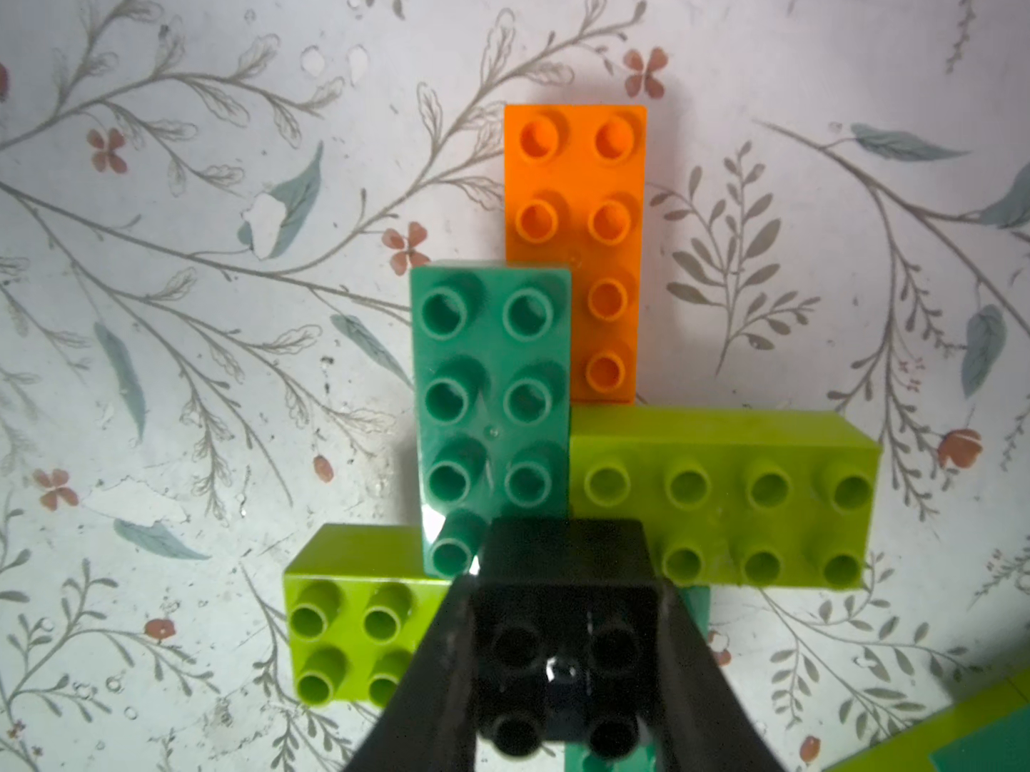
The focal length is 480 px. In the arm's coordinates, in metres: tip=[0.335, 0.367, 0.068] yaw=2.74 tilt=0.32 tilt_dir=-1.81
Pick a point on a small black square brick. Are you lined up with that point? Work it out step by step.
Small black square brick: at (564, 687)
Spot straight below the gripper: (568, 607)
Error right in the picture ≈ 0.001 m
Error up in the picture ≈ -0.002 m
Picture right, in the arm's axes = (cos(yaw), sin(yaw)) = (cos(2.74), sin(2.74)) = (-0.920, 0.391)
Picture up, in the arm's axes = (-sin(yaw), cos(yaw)) = (-0.391, -0.920)
Move = error right · picture right + error up · picture up = 0.001 · (-0.920, 0.391) + (-0.002) · (-0.391, -0.920) = (0.000, 0.002) m
New position = tip + move = (0.335, 0.367) + (0.000, 0.002) = (0.335, 0.369) m
Length of the move = √(0.000² + 0.002²) = 0.002 m
Lined up (within 0.02 m)? 0.002 < 0.02, so yes
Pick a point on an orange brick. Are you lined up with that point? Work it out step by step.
Orange brick: at (574, 212)
Spot straight below the gripper: (568, 607)
Error right in the picture ≈ 0.000 m
Error up in the picture ≈ 0.074 m
Picture right, in the arm's axes = (cos(yaw), sin(yaw)) = (cos(2.74), sin(2.74)) = (-0.920, 0.391)
Picture up, in the arm's axes = (-sin(yaw), cos(yaw)) = (-0.391, -0.920)
Move = error right · picture right + error up · picture up = 0.000 · (-0.920, 0.391) + 0.074 · (-0.391, -0.920) = (-0.029, -0.068) m
New position = tip + move = (0.335, 0.367) + (-0.029, -0.068) = (0.306, 0.299) m
Length of the move = √((-0.029)² + (-0.068)²) = 0.074 m
Lined up (within 0.02 m)? 0.074 ≥ 0.02, so no
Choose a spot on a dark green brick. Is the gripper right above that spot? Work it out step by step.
Dark green brick: at (489, 391)
Spot straight below the gripper: (568, 607)
Error right in the picture ≈ -0.016 m
Error up in the picture ≈ 0.040 m
Picture right, in the arm's axes = (cos(yaw), sin(yaw)) = (cos(2.74), sin(2.74)) = (-0.920, 0.391)
Picture up, in the arm's axes = (-sin(yaw), cos(yaw)) = (-0.391, -0.920)
Move = error right · picture right + error up · picture up = -0.016 · (-0.920, 0.391) + 0.040 · (-0.391, -0.920) = (-0.001, -0.043) m
New position = tip + move = (0.335, 0.367) + (-0.001, -0.043) = (0.334, 0.324) m
Length of the move = √((-0.001)² + (-0.043)²) = 0.043 m
Lined up (within 0.02 m)? 0.043 ≥ 0.02, so no
